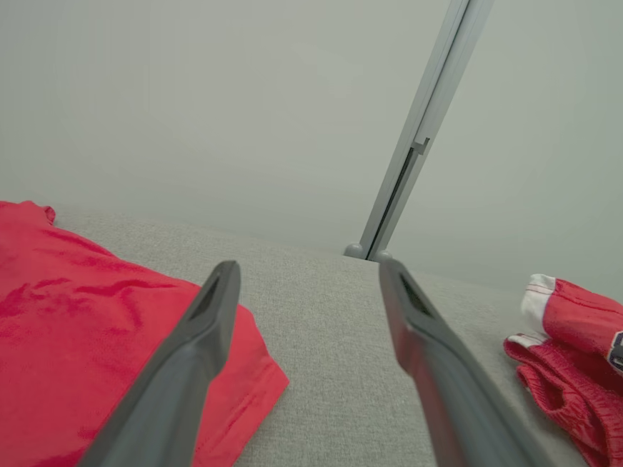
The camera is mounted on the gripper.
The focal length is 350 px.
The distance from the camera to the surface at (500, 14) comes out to 24 in.
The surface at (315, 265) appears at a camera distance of 16 in.
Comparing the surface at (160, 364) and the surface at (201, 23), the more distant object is the surface at (201, 23).
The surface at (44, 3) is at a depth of 22 in.
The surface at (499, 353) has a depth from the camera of 13 in.
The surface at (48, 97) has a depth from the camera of 24 in.
